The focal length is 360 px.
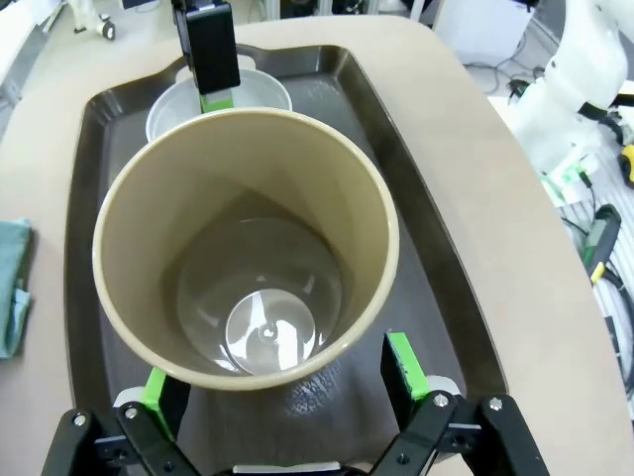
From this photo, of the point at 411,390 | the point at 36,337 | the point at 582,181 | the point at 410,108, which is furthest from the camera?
the point at 582,181

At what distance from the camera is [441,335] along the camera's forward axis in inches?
9.73

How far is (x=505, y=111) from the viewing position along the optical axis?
542mm

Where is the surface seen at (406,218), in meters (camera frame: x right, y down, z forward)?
(0.079, -0.022, 0.284)

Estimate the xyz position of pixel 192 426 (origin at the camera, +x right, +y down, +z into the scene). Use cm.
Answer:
(-7.8, 12.0, 20.9)

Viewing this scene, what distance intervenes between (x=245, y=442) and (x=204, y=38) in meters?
0.254

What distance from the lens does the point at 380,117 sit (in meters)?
0.307

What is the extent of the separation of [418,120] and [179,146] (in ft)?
0.971

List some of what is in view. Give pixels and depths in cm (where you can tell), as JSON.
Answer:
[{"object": "white bowl", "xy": [260, 91], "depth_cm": 28.4}, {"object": "teal cloth", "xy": [11, 288], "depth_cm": 22.9}, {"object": "tan tumbler", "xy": [249, 249]}]

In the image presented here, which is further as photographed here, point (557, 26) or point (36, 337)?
point (557, 26)

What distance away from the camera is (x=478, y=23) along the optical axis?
151.2cm

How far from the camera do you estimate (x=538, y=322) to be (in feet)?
0.844

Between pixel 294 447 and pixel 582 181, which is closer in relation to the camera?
pixel 294 447

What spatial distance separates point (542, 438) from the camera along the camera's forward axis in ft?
0.704

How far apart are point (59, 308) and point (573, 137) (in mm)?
654

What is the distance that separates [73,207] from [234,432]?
0.214 metres

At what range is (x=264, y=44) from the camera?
1.280ft

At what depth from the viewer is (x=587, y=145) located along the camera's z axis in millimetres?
433
